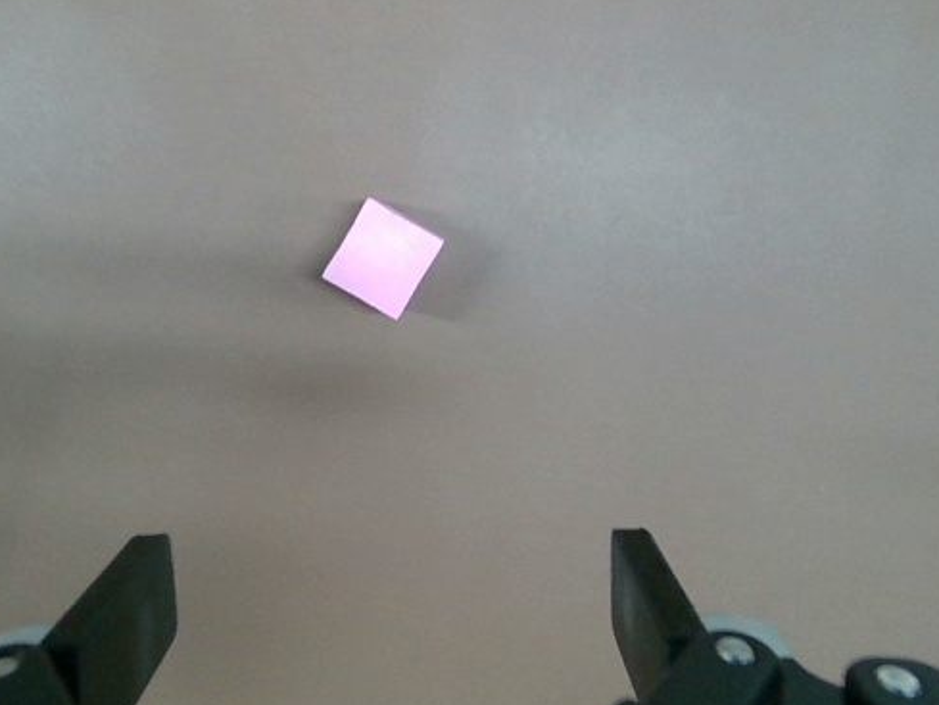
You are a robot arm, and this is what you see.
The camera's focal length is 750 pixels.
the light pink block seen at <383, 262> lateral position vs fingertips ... left by 2.7 centimeters
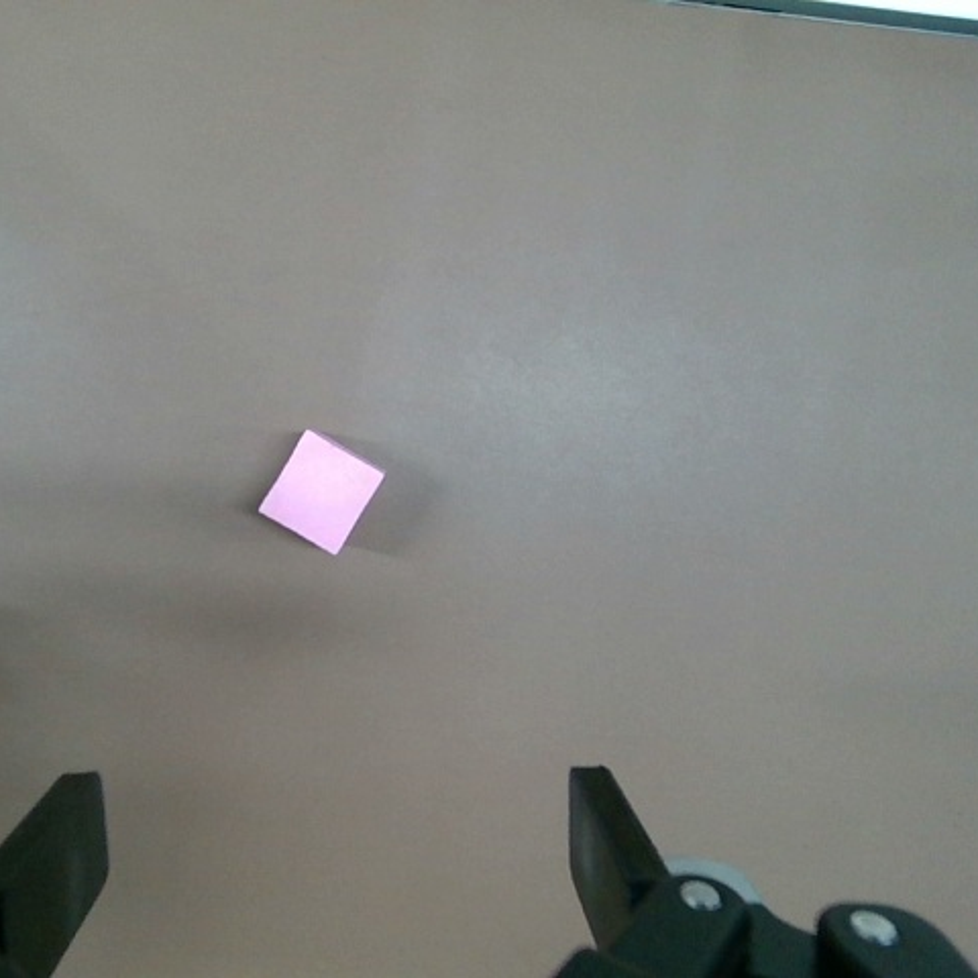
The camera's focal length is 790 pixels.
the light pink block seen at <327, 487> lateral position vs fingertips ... left by 2.8 centimeters
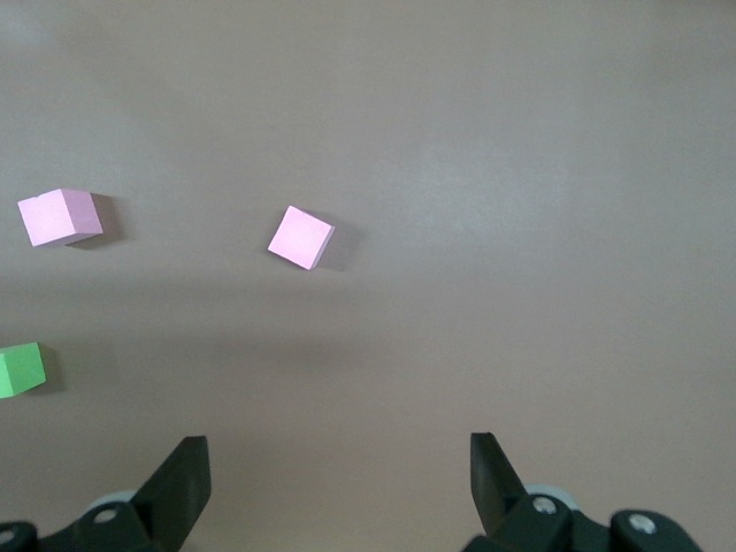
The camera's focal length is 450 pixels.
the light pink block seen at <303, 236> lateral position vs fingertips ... left by 7.1 centimeters
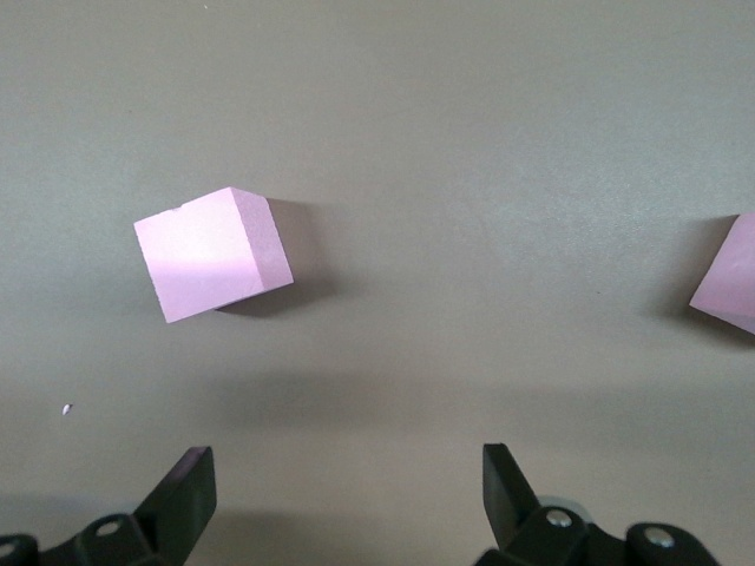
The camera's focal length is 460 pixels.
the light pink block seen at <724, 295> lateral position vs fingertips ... right by 20.5 centimeters
